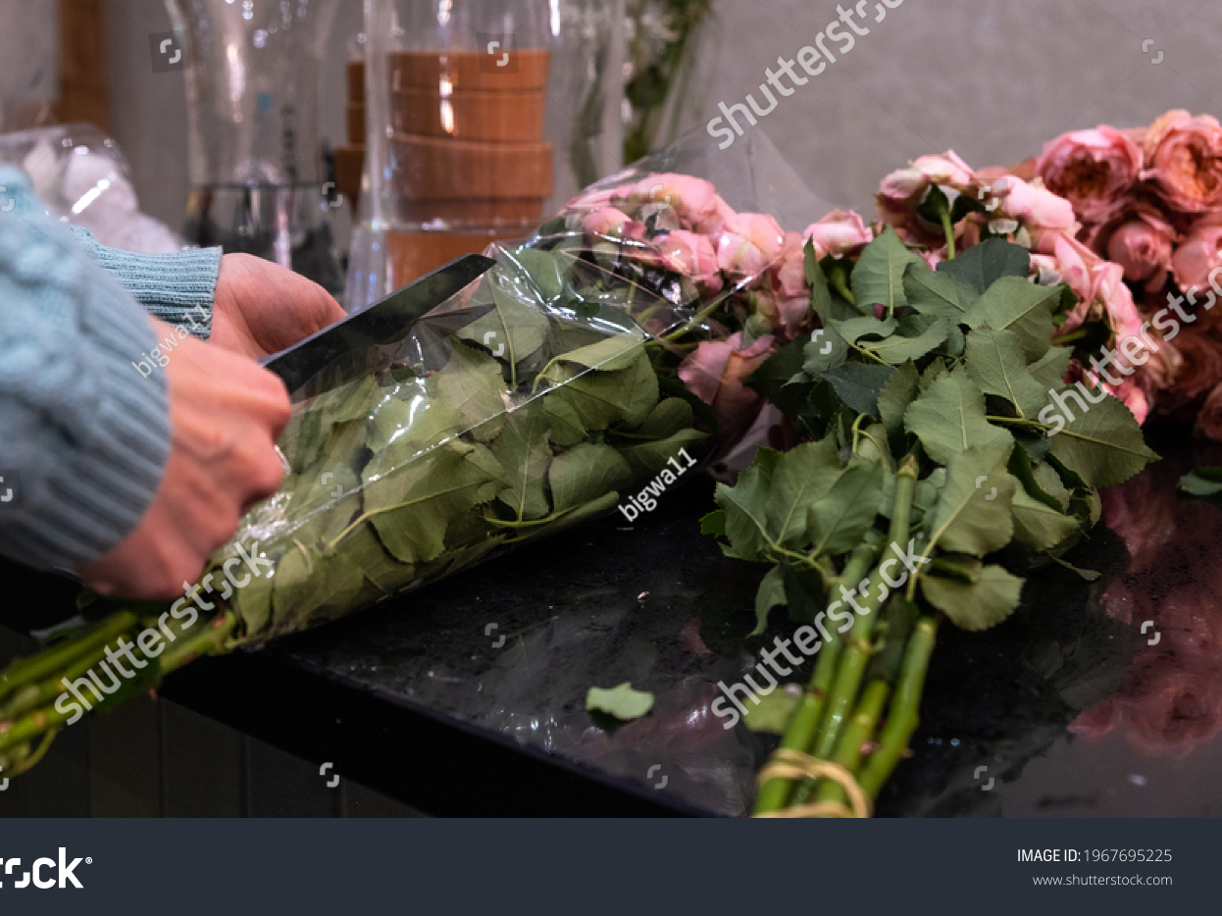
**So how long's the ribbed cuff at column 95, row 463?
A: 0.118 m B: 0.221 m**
A

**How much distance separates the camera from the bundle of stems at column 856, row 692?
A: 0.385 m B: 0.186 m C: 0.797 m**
C

